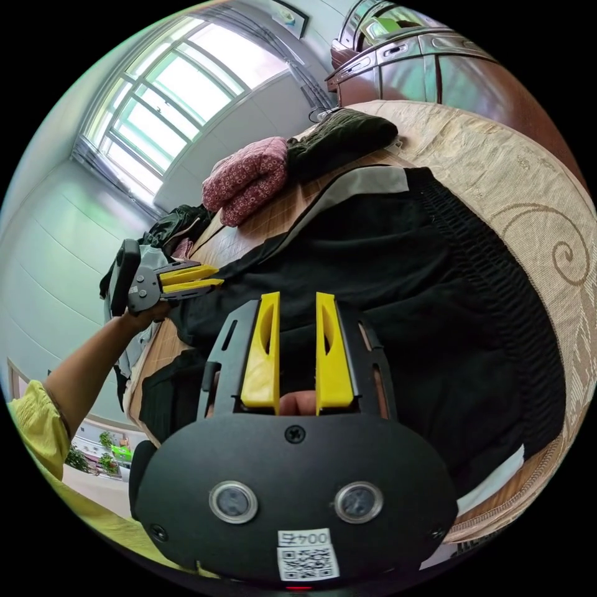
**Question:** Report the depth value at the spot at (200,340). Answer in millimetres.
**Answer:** 358

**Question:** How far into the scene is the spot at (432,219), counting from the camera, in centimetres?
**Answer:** 17.1

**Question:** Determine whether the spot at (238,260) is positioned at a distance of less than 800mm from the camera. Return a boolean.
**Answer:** true

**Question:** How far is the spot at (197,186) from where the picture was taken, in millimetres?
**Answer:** 2022

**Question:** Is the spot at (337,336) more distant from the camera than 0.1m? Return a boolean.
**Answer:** false

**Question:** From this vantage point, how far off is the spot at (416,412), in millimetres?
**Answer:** 110

